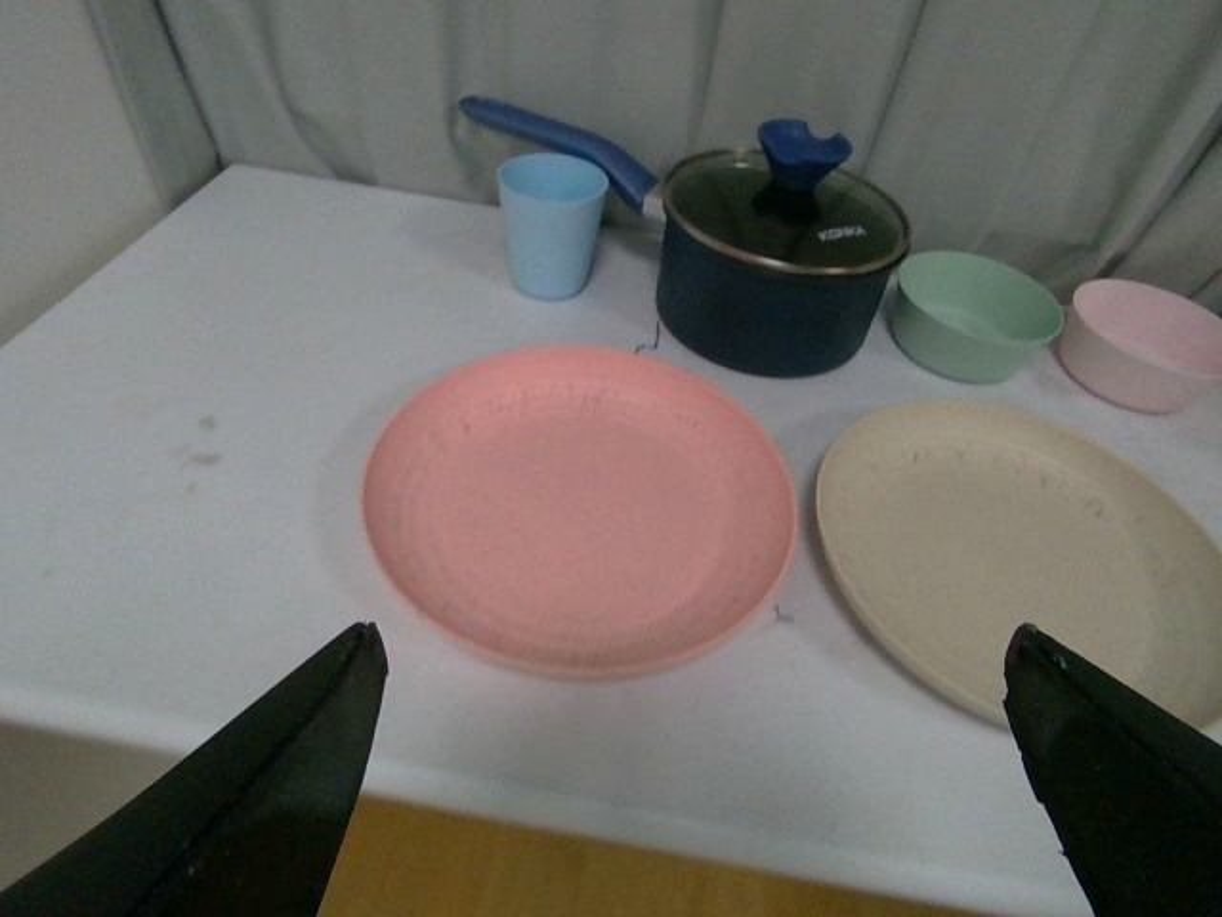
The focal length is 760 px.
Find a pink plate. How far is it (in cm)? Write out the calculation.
Location: (579, 507)
Opposite edges: (365, 511), (795, 511)
Span in the image = 795 - 365 = 430 px
Real span: about 21.9 cm
Distance = focal length * real span / span in the image = 760 * 21.9 / 430 = 38.7 cm
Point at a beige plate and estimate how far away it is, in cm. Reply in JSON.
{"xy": [974, 520], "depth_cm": 44.0}
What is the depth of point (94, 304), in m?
0.514
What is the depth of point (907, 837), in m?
0.314
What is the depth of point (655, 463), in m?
0.446
